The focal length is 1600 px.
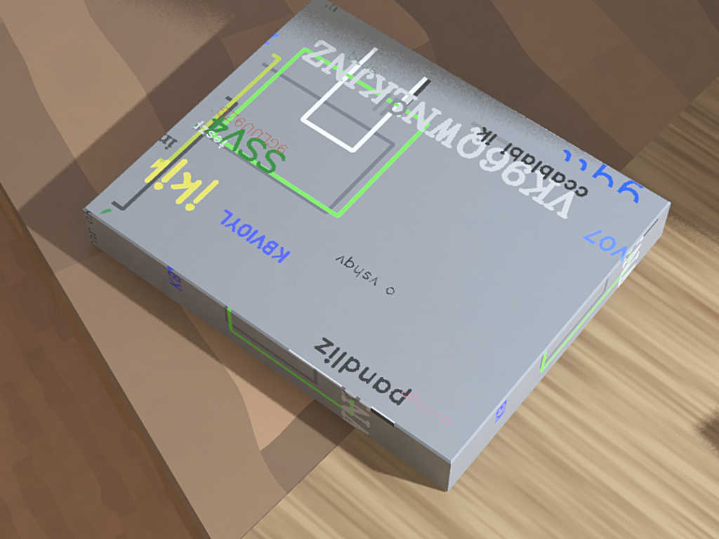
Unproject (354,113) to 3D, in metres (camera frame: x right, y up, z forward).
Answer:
(-0.002, 0.065, 0.668)

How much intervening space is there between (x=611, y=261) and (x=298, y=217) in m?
0.125

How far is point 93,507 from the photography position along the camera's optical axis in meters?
1.467

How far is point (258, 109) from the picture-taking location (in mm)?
669

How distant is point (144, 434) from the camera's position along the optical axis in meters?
0.613

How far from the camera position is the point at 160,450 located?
607 millimetres

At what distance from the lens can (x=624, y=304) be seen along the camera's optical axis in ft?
2.117

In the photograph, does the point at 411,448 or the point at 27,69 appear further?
the point at 27,69

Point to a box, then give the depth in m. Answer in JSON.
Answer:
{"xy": [379, 234], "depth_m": 0.634}

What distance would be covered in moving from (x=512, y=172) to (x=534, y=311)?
0.067 metres

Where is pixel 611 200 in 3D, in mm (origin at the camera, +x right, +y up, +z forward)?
(101, 28, 644)

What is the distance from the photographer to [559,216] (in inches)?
25.17

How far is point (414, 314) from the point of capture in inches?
24.14

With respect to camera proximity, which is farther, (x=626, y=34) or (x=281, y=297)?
(x=626, y=34)

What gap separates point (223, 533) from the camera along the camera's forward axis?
0.589 m

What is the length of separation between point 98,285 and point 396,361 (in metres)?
0.132

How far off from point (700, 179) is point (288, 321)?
195mm

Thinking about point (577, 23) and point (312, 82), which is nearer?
point (312, 82)
